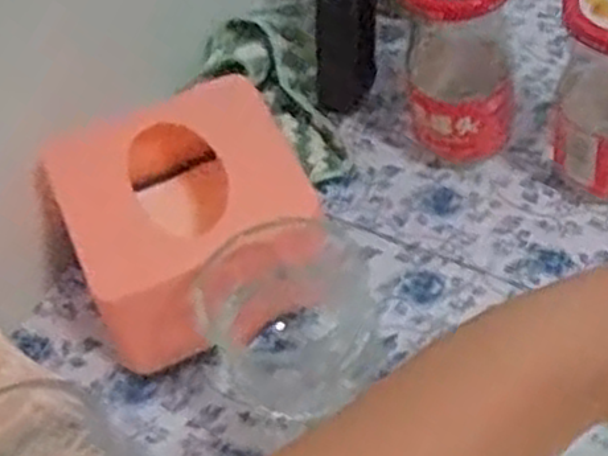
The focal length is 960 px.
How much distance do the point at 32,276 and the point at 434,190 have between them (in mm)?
219

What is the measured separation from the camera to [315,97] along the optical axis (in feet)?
1.871

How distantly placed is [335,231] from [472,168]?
0.294 ft

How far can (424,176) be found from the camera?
55.5 centimetres

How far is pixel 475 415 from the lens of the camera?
24.7cm

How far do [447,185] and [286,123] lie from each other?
0.097 meters

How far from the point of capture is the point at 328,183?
0.542 m

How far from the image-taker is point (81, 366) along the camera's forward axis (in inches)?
20.29

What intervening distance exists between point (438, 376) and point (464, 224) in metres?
0.283

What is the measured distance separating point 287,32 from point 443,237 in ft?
0.495

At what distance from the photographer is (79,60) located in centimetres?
51.5

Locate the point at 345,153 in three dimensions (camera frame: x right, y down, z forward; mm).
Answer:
(25, -42, 554)

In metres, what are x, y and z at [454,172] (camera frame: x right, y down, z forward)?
(0.087, -0.032, 0.551)

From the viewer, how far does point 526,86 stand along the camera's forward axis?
0.586 m

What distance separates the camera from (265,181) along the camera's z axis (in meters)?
0.460

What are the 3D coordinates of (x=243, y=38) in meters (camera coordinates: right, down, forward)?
(-0.031, -0.105, 0.549)

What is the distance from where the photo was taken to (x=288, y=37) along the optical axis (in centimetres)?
56.4

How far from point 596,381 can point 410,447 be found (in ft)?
0.173
